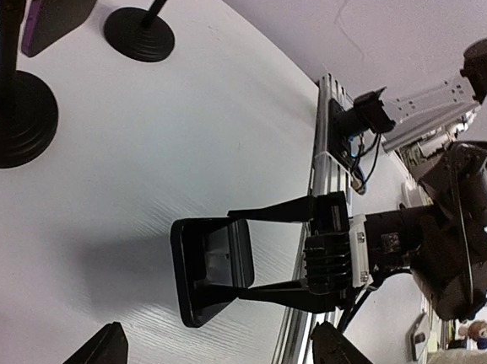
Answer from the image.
Query: Tell me: is the phone closer to or farther from the camera than the stand at pixel (134, 31)?
Result: closer
Query: Tell me: does a rightward step of the gripper take it away from the stand at pixel (134, 31)?
Result: yep
Query: As seen from the wrist camera, should the phone be pushed left or right so that it lines up with the gripper?
Result: right
